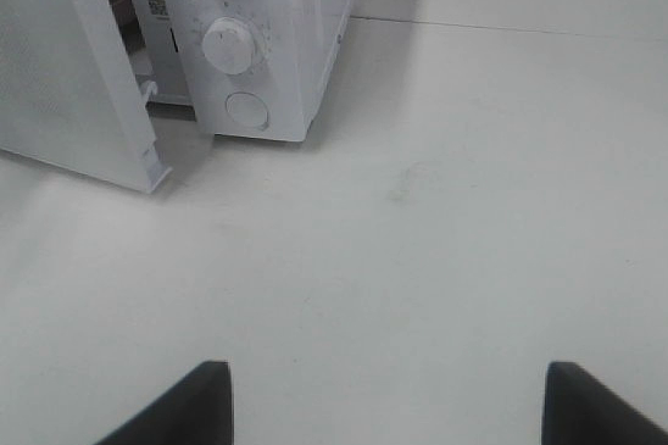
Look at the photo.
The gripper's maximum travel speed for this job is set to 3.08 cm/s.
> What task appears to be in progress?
Unclear; possibly operating an appliance
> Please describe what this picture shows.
The picture shows a pale, mostly empty surface with a light-coloured appliance that has a round knob and an open door at the upper left, and two dark gripper fingers at the bottom edge.
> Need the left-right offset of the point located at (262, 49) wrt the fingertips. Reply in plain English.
Around 0.09 m left.
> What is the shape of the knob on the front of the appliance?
The knob is round.
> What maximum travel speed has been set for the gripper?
3.08 cm/s
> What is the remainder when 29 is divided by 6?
The remainder is 5.
